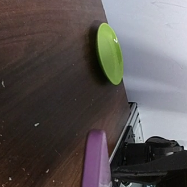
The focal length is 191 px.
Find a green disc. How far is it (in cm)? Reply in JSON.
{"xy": [111, 53], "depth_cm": 45.9}
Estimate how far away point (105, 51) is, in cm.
43.3
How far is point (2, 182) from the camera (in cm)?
17.4
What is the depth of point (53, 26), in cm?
27.4
